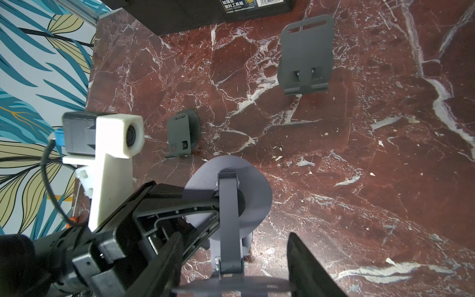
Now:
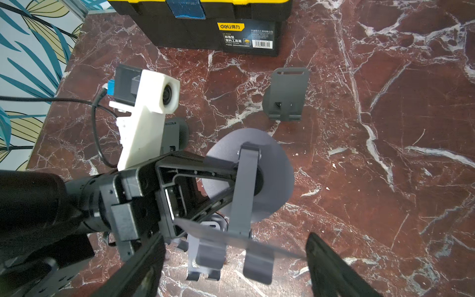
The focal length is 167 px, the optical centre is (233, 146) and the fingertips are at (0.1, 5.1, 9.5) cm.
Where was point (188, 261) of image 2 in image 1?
[212, 258]
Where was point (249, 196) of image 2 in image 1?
[234, 220]
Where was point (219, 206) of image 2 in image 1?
[206, 235]
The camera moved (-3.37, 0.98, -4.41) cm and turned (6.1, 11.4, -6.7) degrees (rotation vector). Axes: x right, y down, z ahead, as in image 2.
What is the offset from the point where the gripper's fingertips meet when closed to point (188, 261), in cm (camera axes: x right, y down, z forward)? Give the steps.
Same point in image 1: (212, 258)
Lens distortion: small
With the camera's turn undone = (212, 258) rotated by (-6.1, -11.4, 6.7) degrees = (157, 288)
Shift in x = 157 − 188 = -31 px
Pixels from centre = 157 − 233 = -76 px
Depth = (focal length × move right − pixels from centre × move ahead) / shift = (167 × (-3.37) − (-76) × (-4.41)) / (-31) = (-562.79 − 335.16) / (-31) = -897.95 / (-31) = 29.0 cm
Right of the camera ≈ -7.7 cm
Down from the camera ≈ 18.6 cm
From the fingertips = (right, down, depth) − fingertips = (-7.7, 18.6, 29.0) − (0.1, 5.1, 9.5) = (-7.8, 13.5, 19.5) cm
Would the fingertips close on that exact spot? no
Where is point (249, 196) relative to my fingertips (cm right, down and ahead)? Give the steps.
Same point in image 1: (234, 220)
Lens distortion: small
With the camera's turn undone = (234, 220) rotated by (-6.1, -11.4, 6.7) degrees = (189, 242)
Shift in x = 189 − 249 = -60 px
Pixels from centre = 189 − 233 = -44 px
Depth = (focal length × move right − pixels from centre × move ahead) / shift = (167 × (-3.37) − (-44) × (-4.41)) / (-60) = (-562.79 − 194.04) / (-60) = -756.83 / (-60) = 12.6 cm
Right of the camera ≈ 1.2 cm
Down from the camera ≈ 3.5 cm
From the fingertips = (right, down, depth) − fingertips = (1.2, 3.5, 12.6) − (0.1, 5.1, 9.5) = (1.1, -1.6, 3.1) cm
Would the fingertips close on that exact spot? no
